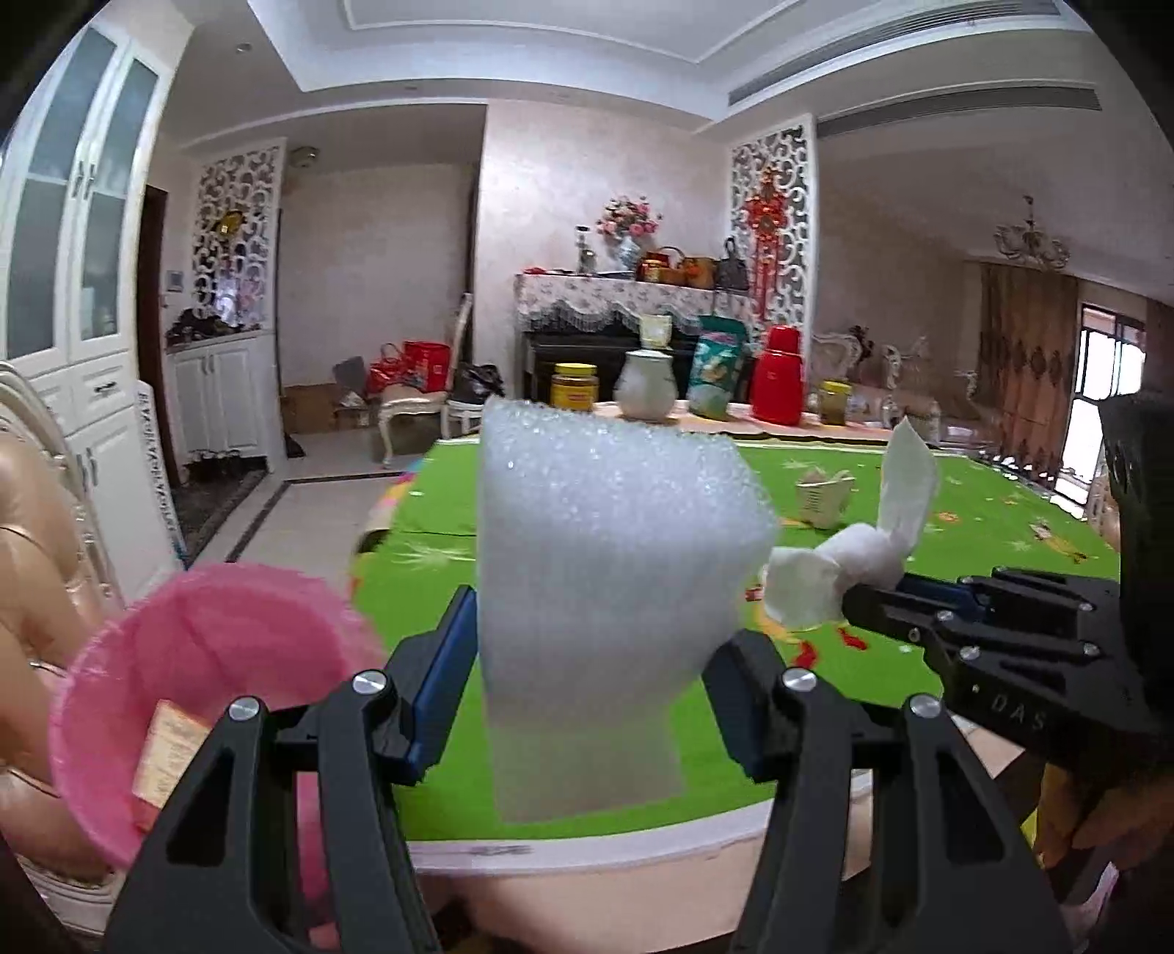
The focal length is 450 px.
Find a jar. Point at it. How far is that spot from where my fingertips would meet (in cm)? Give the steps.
Where the fingertips would meet: pixel (585, 601), depth ≈ 13.1 cm
Jar: pixel (572, 385), depth ≈ 91.0 cm
Ahead = object depth - fingertip depth = 91.0 - 13.1 = 77.9 cm
Right of the fingertips ≈ -2.7 cm
Down from the fingertips ≈ -23.4 cm
Distance = √(ahead² + right² + down²) = √(77.9² + (-2.7)² + (-23.4)²) = 81.4 cm
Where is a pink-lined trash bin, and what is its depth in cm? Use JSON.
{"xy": [218, 634], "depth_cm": 25.1}
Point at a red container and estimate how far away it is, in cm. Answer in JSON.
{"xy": [776, 389], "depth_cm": 99.3}
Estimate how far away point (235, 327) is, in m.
2.360
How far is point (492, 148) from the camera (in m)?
2.277
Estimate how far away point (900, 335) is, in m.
3.582
